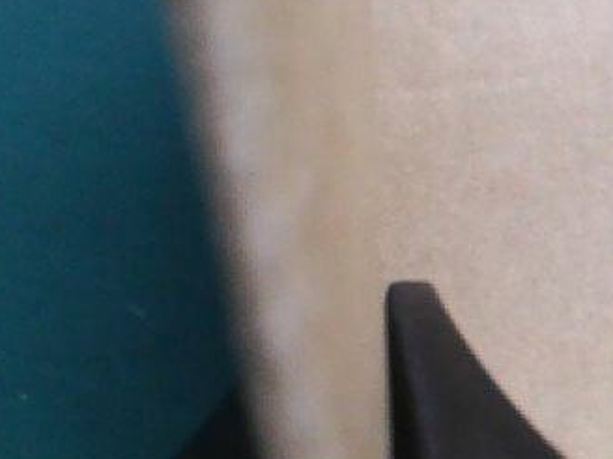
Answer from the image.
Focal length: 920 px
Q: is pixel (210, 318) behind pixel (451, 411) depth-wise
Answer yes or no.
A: Yes.
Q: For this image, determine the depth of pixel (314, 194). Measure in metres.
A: The image puts pixel (314, 194) at a depth of 0.149 meters.
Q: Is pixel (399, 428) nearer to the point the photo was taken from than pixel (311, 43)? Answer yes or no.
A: Yes.
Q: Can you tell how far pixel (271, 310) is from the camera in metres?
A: The estimated depth of pixel (271, 310) from the camera is 0.156 meters.
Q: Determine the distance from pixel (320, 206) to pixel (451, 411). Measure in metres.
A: The real-world distance between pixel (320, 206) and pixel (451, 411) is approximately 0.066 meters.
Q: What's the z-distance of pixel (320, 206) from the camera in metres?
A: The scene depth at pixel (320, 206) is 0.149 meters.
